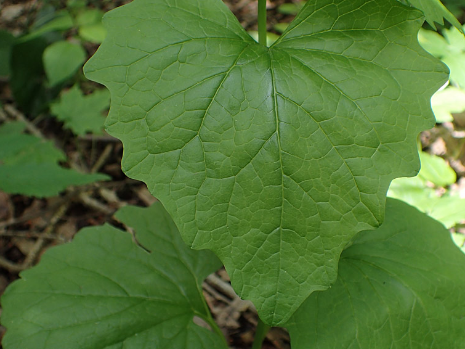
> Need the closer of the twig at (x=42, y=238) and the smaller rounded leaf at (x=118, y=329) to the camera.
The smaller rounded leaf is closest.
